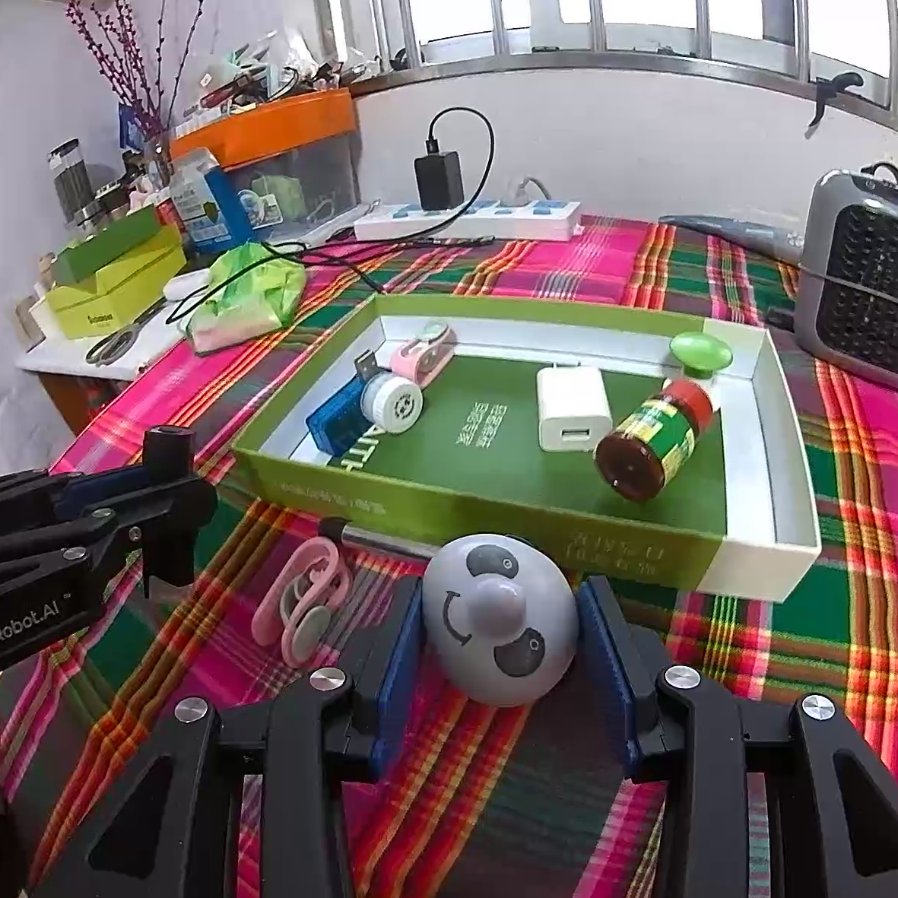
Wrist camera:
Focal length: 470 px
When the red-capped jar and the white round cap are compared by camera distance, the farther is the white round cap.
In this image, the depth of the green bag is roughly 32 centimetres.
From the lens, the screwdriver is about 17 centimetres away.
The physical width of the white charger comes out to 3 centimetres.
The width across the white round cap works out to 3 centimetres.
Weighing the power strip against the white charger for camera distance, the nearer is the white charger.
Of the pink clip and the green knob, the more remote from the camera is the pink clip.
